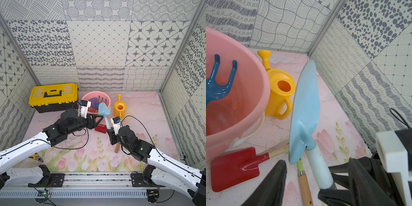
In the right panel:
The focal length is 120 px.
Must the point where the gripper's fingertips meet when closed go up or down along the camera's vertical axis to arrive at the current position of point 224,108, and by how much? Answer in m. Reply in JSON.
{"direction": "up", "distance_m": 0.033}

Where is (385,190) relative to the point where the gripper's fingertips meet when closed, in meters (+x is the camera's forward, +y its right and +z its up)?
(0.049, 0.093, -0.058)

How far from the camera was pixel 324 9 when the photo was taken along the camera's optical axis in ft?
1.99

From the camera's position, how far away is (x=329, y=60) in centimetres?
74.0

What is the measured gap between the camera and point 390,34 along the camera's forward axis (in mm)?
489

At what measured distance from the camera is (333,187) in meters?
0.16

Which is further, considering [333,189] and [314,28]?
[314,28]

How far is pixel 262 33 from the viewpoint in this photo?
0.54 m

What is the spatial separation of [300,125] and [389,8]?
649mm

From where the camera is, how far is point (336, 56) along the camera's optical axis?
69.9 centimetres

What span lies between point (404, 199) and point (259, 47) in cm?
67.1

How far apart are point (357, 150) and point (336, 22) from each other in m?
0.67

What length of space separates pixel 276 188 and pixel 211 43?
28.3cm

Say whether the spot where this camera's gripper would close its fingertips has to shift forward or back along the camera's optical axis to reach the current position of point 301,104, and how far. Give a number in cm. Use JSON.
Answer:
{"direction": "forward", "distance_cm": 2.6}

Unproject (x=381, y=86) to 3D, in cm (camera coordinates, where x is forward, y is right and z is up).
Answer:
(55.8, 37.0, 8.1)

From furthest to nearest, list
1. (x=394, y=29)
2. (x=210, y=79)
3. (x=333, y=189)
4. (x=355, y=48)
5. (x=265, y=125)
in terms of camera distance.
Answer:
(x=355, y=48), (x=394, y=29), (x=265, y=125), (x=210, y=79), (x=333, y=189)

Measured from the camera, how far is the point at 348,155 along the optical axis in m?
0.50

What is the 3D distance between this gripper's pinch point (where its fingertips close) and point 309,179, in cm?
32.0

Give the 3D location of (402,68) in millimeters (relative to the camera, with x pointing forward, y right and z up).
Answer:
(484, 420, 144)

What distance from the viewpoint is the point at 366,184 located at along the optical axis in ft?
0.22

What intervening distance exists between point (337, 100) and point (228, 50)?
2.065ft

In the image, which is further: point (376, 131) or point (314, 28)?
point (314, 28)

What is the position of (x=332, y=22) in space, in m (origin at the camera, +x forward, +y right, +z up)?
(0.672, 0.143, 0.453)

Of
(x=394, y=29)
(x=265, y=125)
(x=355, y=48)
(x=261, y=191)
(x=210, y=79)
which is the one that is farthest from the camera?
(x=355, y=48)

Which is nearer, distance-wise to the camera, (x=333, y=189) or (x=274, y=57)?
(x=333, y=189)

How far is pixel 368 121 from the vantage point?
64.5cm
